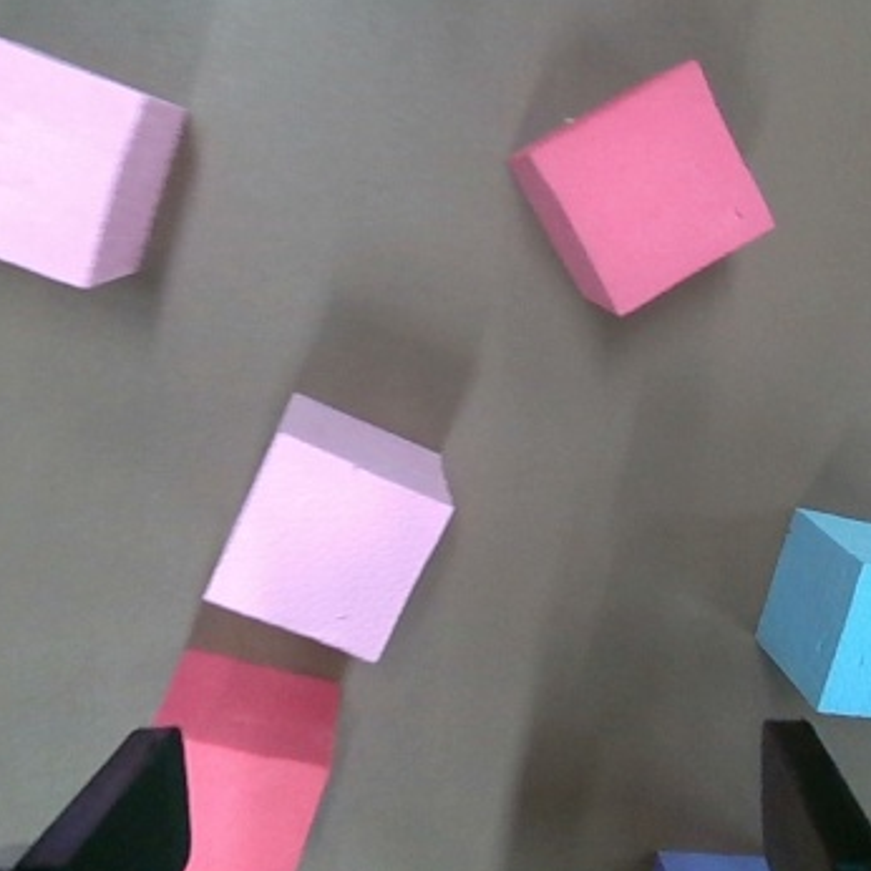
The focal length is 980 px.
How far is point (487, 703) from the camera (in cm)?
39.7
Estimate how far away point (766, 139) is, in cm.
36.6
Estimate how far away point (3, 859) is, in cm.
38.1
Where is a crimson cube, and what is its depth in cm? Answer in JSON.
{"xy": [638, 185], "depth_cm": 30.1}
